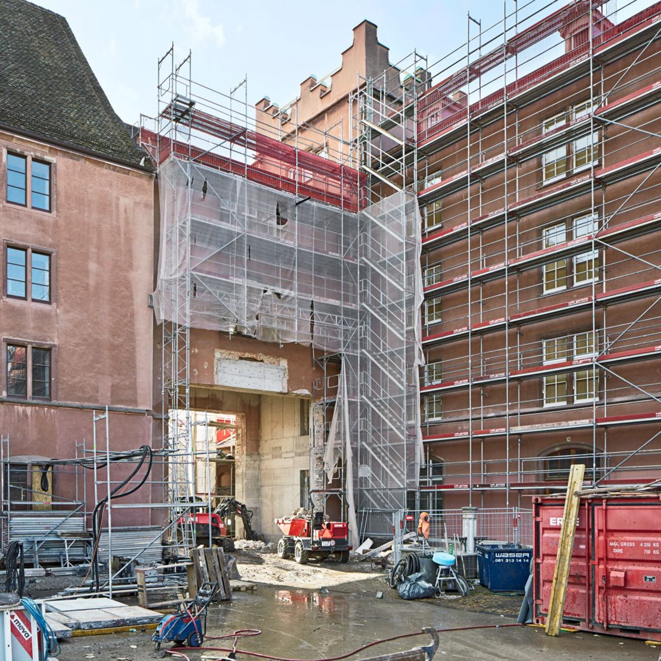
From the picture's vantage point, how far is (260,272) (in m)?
27.8

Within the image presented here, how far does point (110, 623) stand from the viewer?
481 inches

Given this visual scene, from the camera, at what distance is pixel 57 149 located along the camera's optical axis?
912 inches

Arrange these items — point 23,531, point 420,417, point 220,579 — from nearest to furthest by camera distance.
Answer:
1. point 220,579
2. point 23,531
3. point 420,417

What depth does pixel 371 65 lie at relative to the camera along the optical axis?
32938 millimetres

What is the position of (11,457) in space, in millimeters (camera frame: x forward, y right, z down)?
(20750, -8305, 3304)

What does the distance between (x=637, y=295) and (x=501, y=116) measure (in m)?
8.41

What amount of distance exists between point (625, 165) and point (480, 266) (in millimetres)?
6295

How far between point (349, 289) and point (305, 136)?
9778 millimetres

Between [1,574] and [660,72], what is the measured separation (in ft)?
68.8

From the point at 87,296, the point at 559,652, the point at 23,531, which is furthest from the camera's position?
the point at 87,296

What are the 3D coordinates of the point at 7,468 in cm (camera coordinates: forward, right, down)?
(2038, -825, 352)

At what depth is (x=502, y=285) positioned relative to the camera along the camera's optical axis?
25.5 metres

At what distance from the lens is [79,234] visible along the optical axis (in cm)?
2330

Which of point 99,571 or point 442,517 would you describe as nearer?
point 99,571

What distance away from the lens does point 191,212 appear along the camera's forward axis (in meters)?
25.9

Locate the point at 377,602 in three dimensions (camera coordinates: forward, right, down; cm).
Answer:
(1609, 96, 550)

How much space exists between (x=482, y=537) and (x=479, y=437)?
3233 millimetres

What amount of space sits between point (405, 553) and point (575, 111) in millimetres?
14251

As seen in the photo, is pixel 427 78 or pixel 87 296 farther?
pixel 427 78

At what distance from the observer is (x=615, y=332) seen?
22.0m

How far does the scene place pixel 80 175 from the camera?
23.6 metres

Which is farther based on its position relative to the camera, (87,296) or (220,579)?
(87,296)
